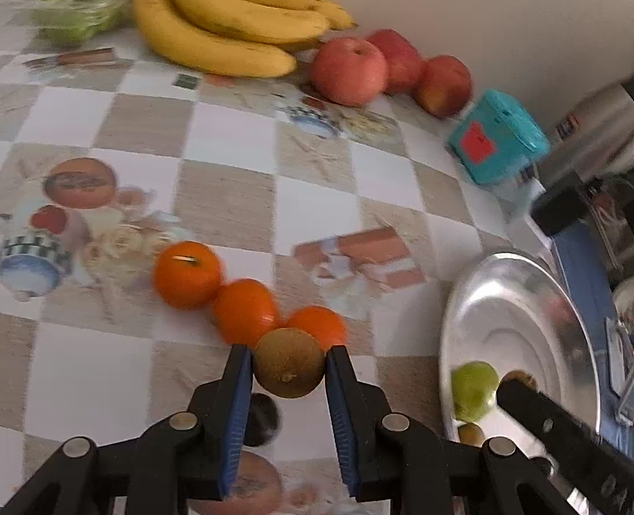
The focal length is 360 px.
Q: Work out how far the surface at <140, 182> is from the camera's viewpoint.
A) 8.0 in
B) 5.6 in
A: A) 8.0 in
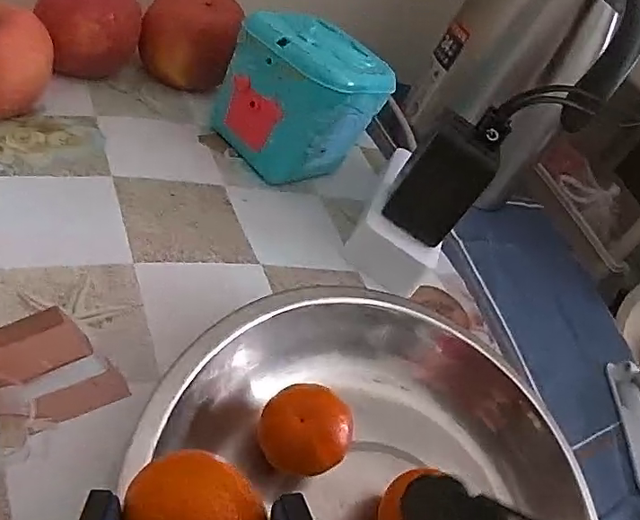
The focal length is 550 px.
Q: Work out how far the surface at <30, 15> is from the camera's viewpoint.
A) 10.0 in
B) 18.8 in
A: A) 10.0 in
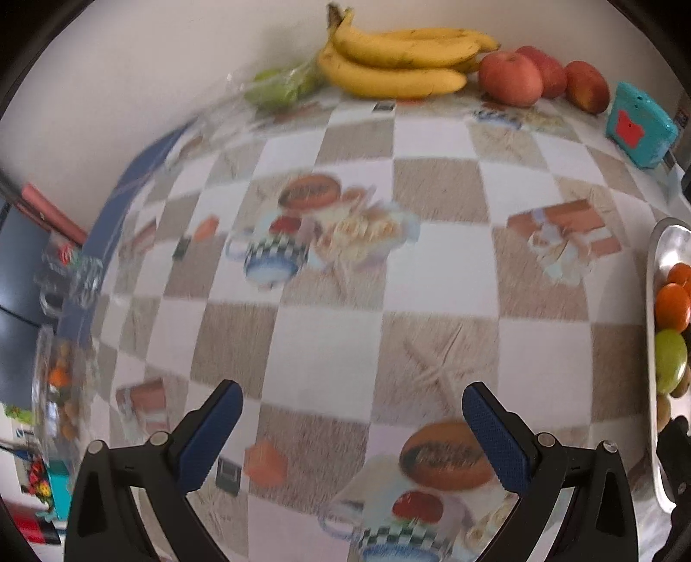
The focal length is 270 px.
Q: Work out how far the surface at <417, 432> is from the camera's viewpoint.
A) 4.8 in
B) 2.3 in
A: A) 4.8 in
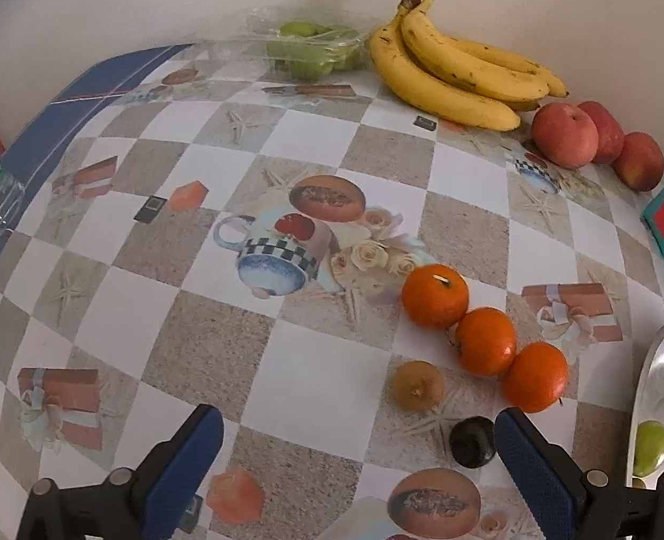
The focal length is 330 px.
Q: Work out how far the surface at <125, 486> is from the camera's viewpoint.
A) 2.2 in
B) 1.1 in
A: A) 2.2 in
